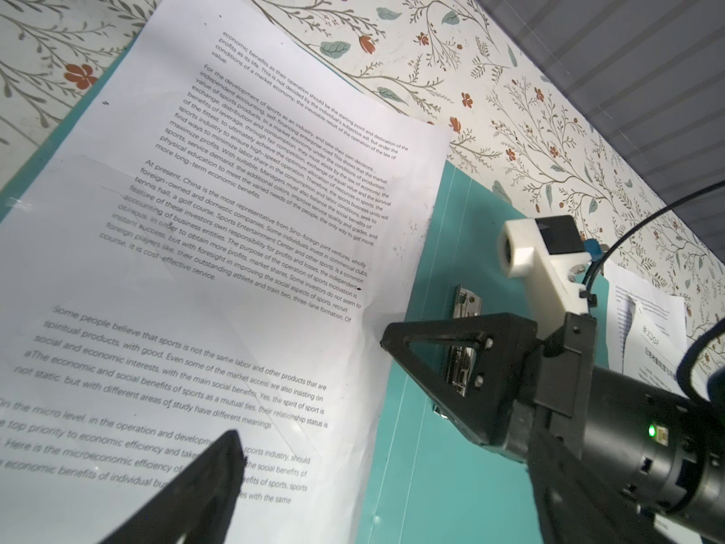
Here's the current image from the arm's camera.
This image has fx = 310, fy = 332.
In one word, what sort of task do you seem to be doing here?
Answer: Filing
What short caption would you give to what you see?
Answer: Robotic gripper beside printed pages on teal
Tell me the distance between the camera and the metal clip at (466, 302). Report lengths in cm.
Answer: I'd estimate 25.7 centimetres.
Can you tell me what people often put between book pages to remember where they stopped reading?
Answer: A bookmark
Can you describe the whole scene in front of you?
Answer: Printed sheets of English text lie over a teal board or folder with a silver metal clip on it. A black robotic gripper with a white part and a small green light reaches in from the right. Everything rests on a surface with a floral pattern, and more paper is visible at the right.
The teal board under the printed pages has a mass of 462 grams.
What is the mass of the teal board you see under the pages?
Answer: The teal board has a mass of 462 grams.
